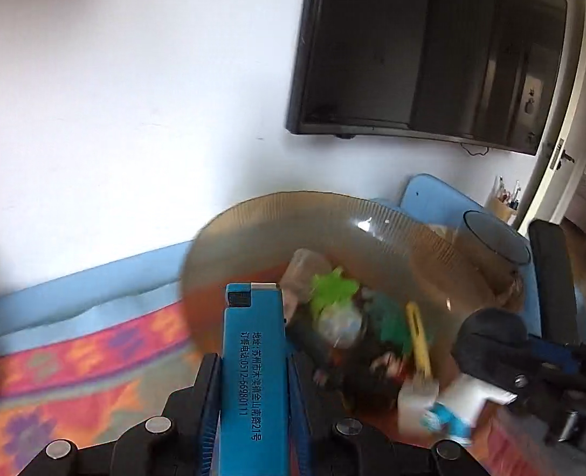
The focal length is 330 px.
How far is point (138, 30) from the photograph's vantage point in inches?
8.38

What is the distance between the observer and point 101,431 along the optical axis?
164 millimetres

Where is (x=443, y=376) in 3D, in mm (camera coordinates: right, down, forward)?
(130, 110, 241)

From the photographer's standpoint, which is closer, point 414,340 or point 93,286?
point 414,340

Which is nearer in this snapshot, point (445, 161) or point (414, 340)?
point (414, 340)

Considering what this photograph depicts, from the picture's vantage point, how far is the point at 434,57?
29.4cm

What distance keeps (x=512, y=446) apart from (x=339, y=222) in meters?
0.283

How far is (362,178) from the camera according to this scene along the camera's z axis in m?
0.497

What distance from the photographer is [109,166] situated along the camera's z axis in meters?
0.262

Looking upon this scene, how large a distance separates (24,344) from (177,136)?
233mm

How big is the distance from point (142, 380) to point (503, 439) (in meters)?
0.309

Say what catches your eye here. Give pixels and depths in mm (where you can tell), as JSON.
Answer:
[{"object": "amber glass bowl", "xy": [391, 225]}, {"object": "blue lighter", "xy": [254, 392], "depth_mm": 99}, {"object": "dark TV", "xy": [428, 26], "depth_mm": 263}]

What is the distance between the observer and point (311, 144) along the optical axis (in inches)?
15.76

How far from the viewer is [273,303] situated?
0.415 ft

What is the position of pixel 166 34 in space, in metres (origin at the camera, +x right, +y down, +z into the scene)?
(-0.100, -0.178, 0.230)

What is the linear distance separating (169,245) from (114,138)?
5.51 inches

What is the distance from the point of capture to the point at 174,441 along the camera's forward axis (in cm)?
6.5

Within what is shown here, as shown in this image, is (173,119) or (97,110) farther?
(173,119)
